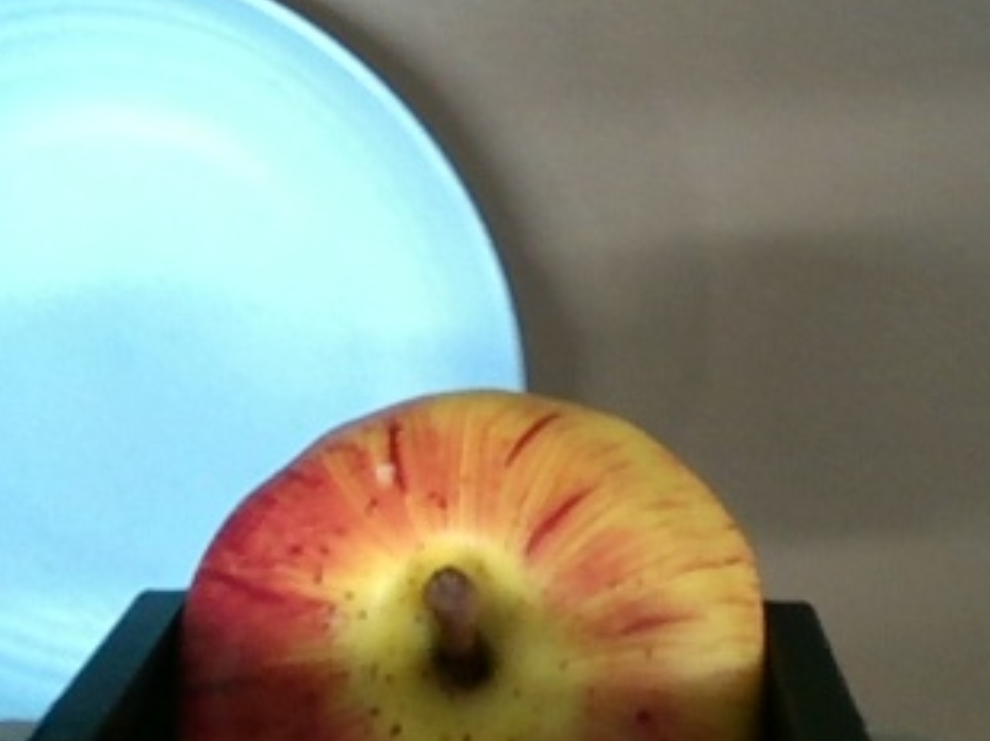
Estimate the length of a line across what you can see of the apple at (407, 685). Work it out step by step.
Physical span ≈ 6.1 cm
Opposite edges: (180, 685), (758, 685)
Span in pixels = 758 - 180 = 578 px
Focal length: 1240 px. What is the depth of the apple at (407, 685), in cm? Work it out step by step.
Depth = focal length × physical span / span in pixels = 1240 × 6.1 / 578 = 13.1 cm
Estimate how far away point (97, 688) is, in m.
0.130
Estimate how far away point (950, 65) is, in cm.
28.2
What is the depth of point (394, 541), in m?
0.127
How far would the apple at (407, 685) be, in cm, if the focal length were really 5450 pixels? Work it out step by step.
Depth = focal length × physical span / span in pixels = 5450 × 6.1 / 578 = 57.5 cm
